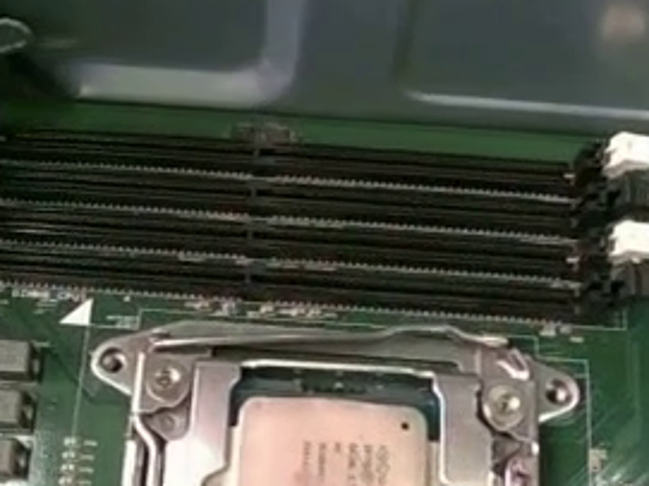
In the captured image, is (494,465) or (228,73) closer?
(494,465)

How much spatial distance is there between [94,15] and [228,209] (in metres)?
0.05

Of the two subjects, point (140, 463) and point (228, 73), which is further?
point (228, 73)

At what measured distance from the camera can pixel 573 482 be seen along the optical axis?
0.20 meters

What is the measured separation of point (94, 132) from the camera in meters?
0.22

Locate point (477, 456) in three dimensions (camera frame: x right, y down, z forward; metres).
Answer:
(0.030, 0.043, 0.189)

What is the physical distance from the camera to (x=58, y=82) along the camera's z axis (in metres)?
0.22

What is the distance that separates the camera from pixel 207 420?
0.19 metres

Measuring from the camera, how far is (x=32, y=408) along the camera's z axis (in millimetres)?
191

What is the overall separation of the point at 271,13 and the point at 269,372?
0.242 feet

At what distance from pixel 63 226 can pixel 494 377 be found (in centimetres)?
9.8

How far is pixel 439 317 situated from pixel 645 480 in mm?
54

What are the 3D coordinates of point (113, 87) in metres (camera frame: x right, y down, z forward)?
(-0.050, -0.036, 0.224)

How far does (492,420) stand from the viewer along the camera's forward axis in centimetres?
19.4

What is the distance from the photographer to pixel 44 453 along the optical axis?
0.19 m

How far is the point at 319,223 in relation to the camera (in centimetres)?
21.4

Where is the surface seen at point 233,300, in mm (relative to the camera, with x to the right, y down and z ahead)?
(-20, 13, 206)

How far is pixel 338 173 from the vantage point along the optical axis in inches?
8.55

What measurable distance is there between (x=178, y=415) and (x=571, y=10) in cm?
11.1
